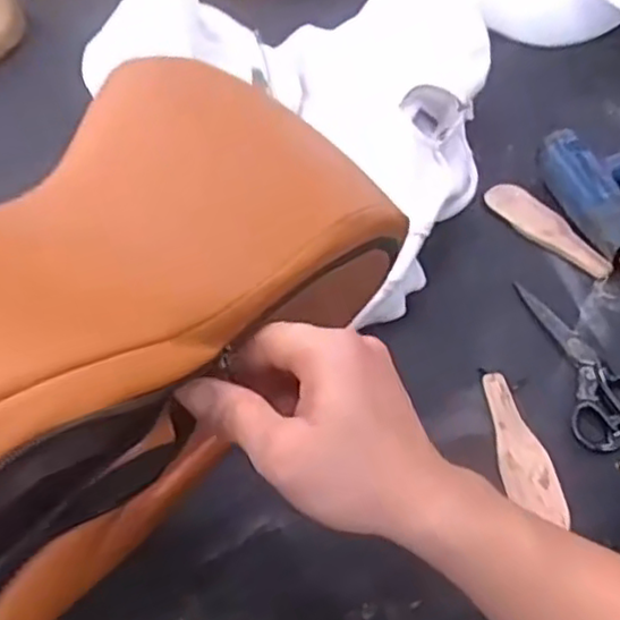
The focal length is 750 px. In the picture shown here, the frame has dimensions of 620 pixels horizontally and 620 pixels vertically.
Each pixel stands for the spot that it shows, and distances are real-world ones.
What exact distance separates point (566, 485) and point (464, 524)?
47.3cm

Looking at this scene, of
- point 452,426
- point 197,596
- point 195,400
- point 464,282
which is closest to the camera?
point 195,400

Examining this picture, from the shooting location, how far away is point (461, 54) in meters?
1.208

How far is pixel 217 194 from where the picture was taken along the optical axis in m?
0.425

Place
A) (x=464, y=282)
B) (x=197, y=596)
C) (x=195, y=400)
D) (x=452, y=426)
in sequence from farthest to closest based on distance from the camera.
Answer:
(x=464, y=282) → (x=452, y=426) → (x=197, y=596) → (x=195, y=400)

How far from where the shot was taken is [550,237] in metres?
1.010

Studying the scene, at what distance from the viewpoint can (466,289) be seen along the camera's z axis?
975 millimetres

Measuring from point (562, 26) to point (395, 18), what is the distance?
28.9 centimetres

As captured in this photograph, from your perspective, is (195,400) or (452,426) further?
(452,426)

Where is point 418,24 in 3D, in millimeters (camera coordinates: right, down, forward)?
(181, -447, 1252)

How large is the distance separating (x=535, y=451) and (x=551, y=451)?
1.7cm

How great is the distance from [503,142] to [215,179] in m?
0.833

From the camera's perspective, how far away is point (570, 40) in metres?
1.301

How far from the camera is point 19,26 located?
6.038ft

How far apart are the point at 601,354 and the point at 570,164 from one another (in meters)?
0.324

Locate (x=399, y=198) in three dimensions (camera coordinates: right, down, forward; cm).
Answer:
(11.1, -12.9, 91.6)

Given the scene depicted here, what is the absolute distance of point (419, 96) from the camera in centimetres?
108.5

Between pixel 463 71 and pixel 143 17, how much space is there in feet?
1.583

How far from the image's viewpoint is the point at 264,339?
0.376 m

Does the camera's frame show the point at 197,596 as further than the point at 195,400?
Yes

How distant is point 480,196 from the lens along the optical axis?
111.0 centimetres

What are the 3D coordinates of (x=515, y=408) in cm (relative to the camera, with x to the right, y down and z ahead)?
(23.1, 11.1, 81.1)
